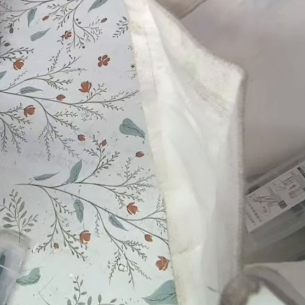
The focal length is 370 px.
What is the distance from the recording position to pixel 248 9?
0.217 meters

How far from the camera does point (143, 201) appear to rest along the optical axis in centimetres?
36.9

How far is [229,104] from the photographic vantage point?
13.8 centimetres

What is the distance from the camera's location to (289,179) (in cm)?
32.5

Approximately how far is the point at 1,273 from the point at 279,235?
25.1 cm

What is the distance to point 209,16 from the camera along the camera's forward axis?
207mm

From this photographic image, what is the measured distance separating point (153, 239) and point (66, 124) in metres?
0.158

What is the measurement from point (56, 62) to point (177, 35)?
34.2 centimetres

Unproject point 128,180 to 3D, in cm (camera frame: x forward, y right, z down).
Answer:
(38.0, -2.7, 2.6)

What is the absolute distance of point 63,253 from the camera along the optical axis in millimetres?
354

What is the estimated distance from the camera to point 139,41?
0.645ft

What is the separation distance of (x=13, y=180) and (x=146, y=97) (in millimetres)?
227

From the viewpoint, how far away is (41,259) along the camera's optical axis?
1.157 feet

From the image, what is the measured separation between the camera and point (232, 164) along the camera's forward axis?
0.136 meters

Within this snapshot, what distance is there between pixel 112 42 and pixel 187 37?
0.332 metres

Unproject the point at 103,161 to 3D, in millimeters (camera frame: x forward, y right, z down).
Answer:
(391, -56, 8)

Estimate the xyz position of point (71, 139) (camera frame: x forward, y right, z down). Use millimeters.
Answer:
(406, -95, -15)
